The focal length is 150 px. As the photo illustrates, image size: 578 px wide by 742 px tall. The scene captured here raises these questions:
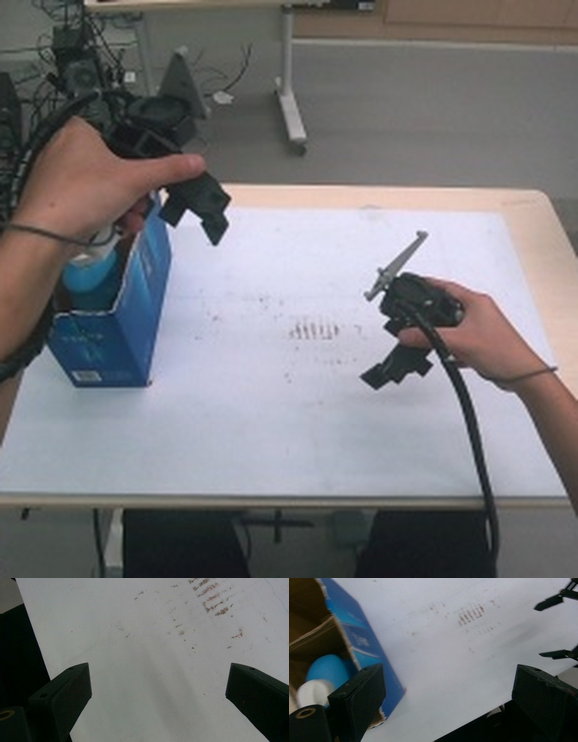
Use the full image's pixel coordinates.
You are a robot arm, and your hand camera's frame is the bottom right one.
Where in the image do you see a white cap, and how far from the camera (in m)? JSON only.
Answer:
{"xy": [313, 692], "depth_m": 0.156}

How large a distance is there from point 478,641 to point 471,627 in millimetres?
40

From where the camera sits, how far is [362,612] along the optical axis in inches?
13.37

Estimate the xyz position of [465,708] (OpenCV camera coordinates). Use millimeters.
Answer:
(79, 122, 372)

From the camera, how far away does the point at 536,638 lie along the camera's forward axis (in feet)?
1.237

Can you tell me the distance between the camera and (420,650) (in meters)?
0.361

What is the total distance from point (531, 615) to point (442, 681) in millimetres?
282

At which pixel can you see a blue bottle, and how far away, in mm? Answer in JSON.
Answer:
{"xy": [328, 670], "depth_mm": 189}

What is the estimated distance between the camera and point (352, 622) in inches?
9.50

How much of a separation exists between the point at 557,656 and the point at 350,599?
1.318 feet

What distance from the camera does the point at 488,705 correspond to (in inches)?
14.77

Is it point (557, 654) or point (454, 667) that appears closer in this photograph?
point (557, 654)

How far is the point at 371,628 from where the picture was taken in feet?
1.161

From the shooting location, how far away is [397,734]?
363 mm

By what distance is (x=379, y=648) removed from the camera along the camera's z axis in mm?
336

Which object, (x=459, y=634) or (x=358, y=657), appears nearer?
(x=358, y=657)

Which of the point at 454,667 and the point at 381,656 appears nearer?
the point at 381,656

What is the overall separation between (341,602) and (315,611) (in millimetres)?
130

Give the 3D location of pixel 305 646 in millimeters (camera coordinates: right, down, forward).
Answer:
(-188, -20, 215)
